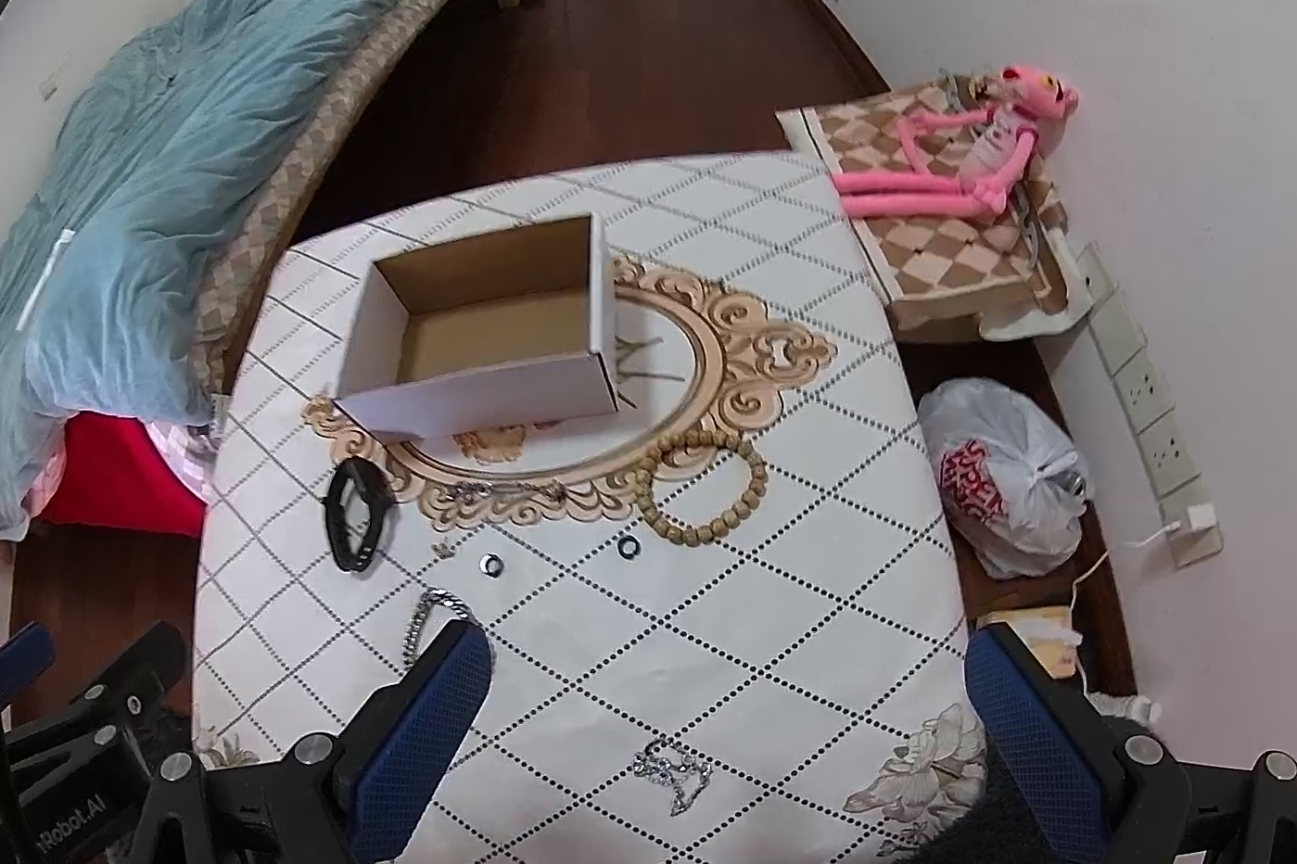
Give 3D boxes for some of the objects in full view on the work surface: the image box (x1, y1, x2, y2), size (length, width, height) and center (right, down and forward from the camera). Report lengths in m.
- black wristwatch: [324, 457, 394, 573]; [0.071, 0.062, 0.033]; [-0.204, 0.055, 0.354] m
- white cardboard box: [336, 215, 618, 442]; [0.197, 0.140, 0.073]; [-0.118, -0.072, 0.384] m

